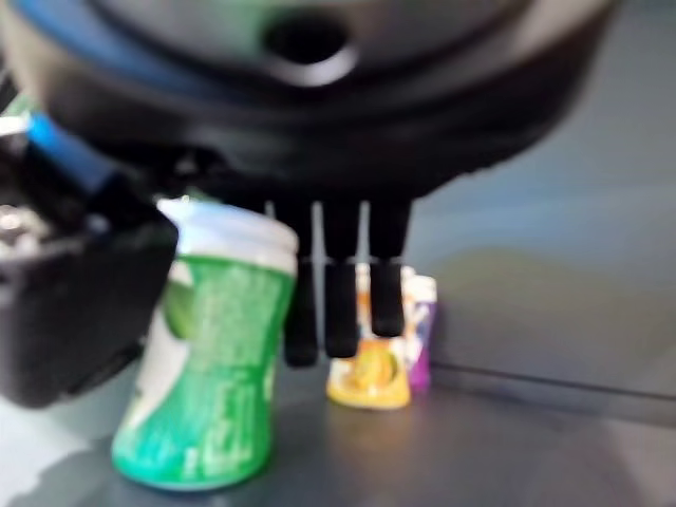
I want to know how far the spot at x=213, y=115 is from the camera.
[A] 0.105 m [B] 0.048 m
B
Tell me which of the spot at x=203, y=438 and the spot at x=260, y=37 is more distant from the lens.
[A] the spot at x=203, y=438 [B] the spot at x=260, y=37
A
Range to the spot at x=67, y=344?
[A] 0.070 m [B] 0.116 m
A
